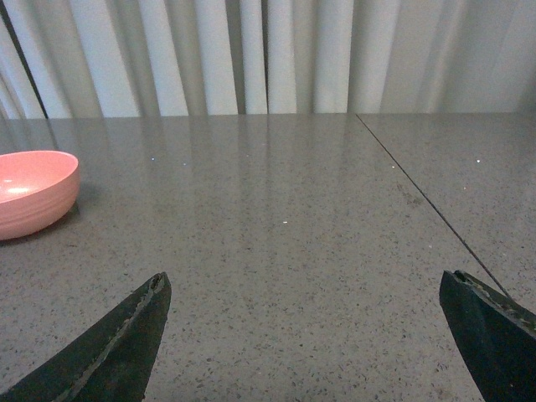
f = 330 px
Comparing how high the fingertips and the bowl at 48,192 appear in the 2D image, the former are lower.
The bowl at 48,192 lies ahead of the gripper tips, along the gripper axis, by 20.0 cm.
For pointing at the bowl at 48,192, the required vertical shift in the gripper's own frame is down.
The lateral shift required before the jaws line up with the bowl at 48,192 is 21.6 cm to the left.
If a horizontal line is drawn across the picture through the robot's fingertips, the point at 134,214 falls above it.
